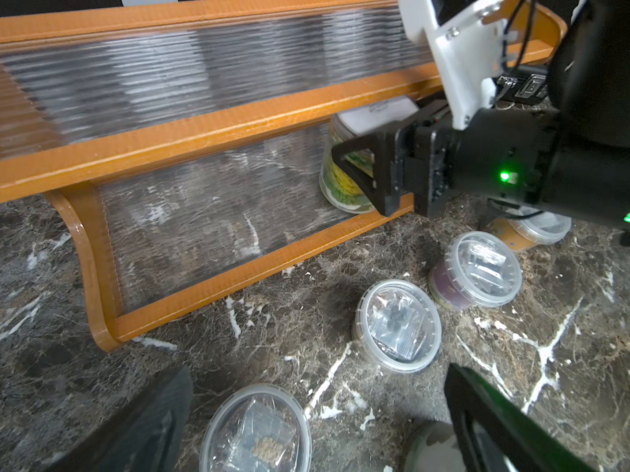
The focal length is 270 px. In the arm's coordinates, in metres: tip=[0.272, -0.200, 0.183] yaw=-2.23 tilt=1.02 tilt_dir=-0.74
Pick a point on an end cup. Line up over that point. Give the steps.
End cup: pixel (257, 430)
Where the gripper would land: (294, 392)
Gap right in the image ≈ -0.026 m
Gap up in the image ≈ -0.022 m
Image right, in the arm's axes = (cos(yaw), sin(yaw)) = (cos(-2.23), sin(-2.23)) = (-0.612, -0.790)
Image up, in the arm's axes = (-sin(yaw), cos(yaw)) = (0.790, -0.612)
Move = gap right × image right + gap up × image up = -0.026 × (-0.612, -0.790) + (-0.022) × (0.790, -0.612) = (-0.001, 0.034) m
Goal = tip + move = (0.272, -0.200) + (-0.001, 0.034) = (0.271, -0.166) m
Length of the move = √((-0.001)² + 0.034²) = 0.034 m
Lined up before moving (within 0.02 m)? 0.034 ≥ 0.02, so no
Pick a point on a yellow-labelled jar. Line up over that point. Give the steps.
Yellow-labelled jar: pixel (341, 192)
Where the gripper would land: (294, 392)
Gap right in the image ≈ 0.043 m
Gap up in the image ≈ 0.186 m
Image right, in the arm's axes = (cos(yaw), sin(yaw)) = (cos(-2.23), sin(-2.23)) = (-0.612, -0.790)
Image up, in the arm's axes = (-sin(yaw), cos(yaw)) = (0.790, -0.612)
Move = gap right × image right + gap up × image up = 0.043 × (-0.612, -0.790) + 0.186 × (0.790, -0.612) = (0.121, -0.148) m
Goal = tip + move = (0.272, -0.200) + (0.121, -0.148) = (0.393, -0.348) m
Length of the move = √(0.121² + (-0.148)²) = 0.191 m
Lined up before moving (within 0.02 m)? 0.191 ≥ 0.02, so no
